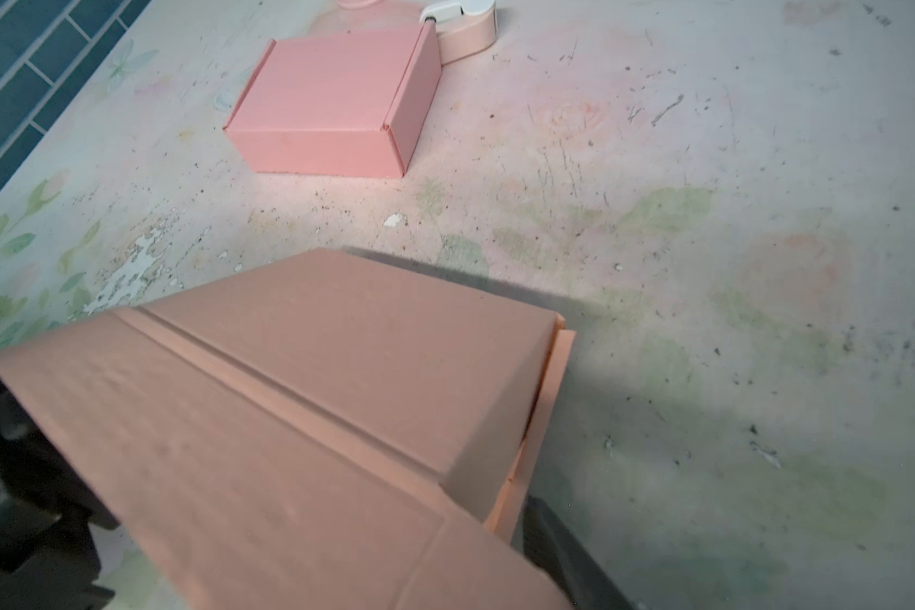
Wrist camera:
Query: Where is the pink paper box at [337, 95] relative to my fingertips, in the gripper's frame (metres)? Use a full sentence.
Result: The TCP reaches the pink paper box at [337, 95] after a tool-frame translation of 0.050 metres left, 0.097 metres up and 0.250 metres forward.
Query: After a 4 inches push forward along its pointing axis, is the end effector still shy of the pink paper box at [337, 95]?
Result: yes
